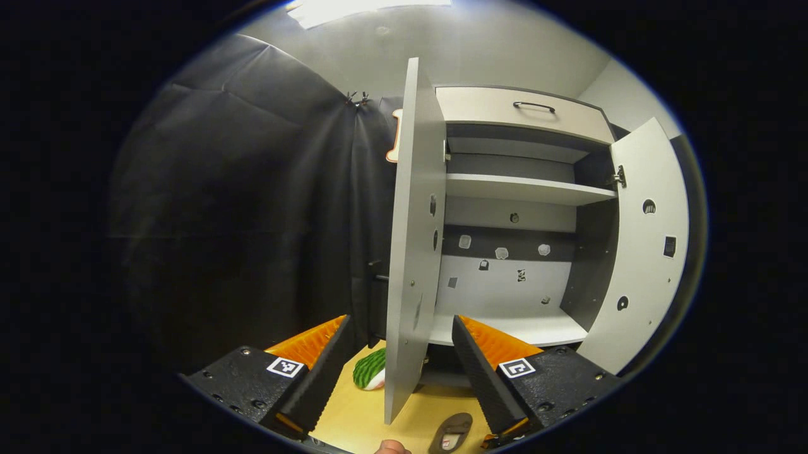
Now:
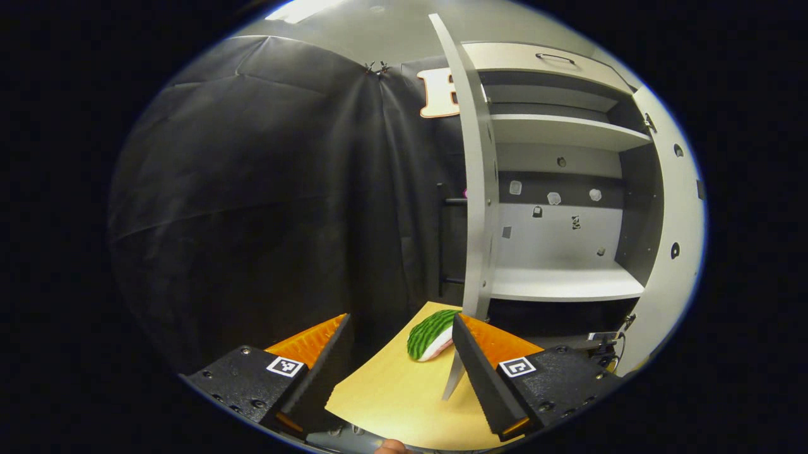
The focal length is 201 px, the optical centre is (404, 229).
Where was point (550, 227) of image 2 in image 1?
[495, 279]
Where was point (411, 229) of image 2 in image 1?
[362, 268]
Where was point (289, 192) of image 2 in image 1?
[248, 225]
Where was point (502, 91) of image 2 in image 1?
[467, 143]
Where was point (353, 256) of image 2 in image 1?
[303, 292]
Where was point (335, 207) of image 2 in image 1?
[290, 244]
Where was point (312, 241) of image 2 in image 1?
[265, 275]
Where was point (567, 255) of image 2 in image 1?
[511, 304]
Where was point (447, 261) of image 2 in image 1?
hidden
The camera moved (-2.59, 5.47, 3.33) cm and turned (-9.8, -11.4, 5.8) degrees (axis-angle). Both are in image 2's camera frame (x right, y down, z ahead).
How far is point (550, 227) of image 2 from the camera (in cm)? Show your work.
Match in image 1: (495, 279)
Lens distortion: too large to triangulate
Estimated depth ≈ 48.0 cm
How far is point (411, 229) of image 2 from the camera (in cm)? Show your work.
Match in image 1: (362, 268)
Lens distortion: small
Without the rotation = (362, 268) rotated by (9.8, 11.4, -5.8) degrees = (405, 235)
Parallax in x = 405 - 411 = -6 px, too small to triangulate
Estimated depth ≈ 84.7 cm
